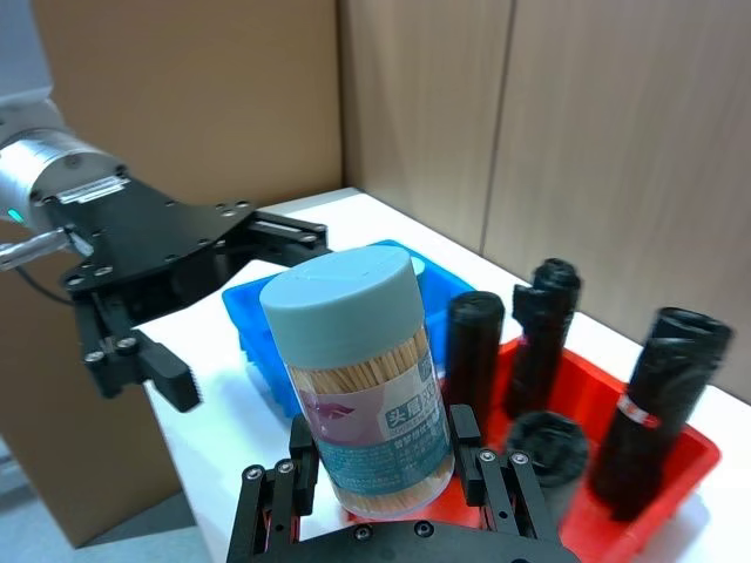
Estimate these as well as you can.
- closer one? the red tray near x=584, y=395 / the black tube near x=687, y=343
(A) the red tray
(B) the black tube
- (B) the black tube
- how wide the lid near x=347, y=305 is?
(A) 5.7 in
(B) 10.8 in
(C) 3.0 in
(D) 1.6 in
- (D) 1.6 in
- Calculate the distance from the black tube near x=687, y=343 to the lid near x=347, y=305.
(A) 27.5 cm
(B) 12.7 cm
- (A) 27.5 cm
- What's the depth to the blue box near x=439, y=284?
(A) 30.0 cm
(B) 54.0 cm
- (B) 54.0 cm
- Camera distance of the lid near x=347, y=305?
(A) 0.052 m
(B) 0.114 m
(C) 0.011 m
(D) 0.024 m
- (B) 0.114 m
